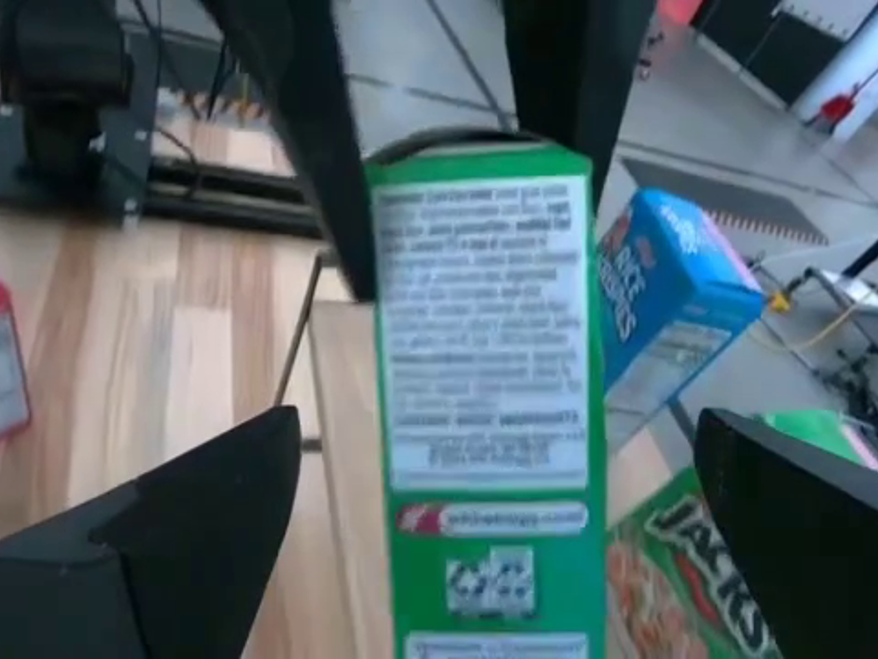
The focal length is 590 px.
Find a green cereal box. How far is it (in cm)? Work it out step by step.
Location: (489, 348)
Edge pixels: (382, 411), (601, 399)
Span in pixels = √((601 - 382)² + (411 - 399)²) = 219 px
Actual span ≈ 3.9 cm
Distance = focal length × actual span / span in pixels = 590 × 3.9 / 219 = 10.5 cm
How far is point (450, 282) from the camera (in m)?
0.104
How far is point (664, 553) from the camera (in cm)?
23.8
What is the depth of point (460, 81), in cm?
335.4
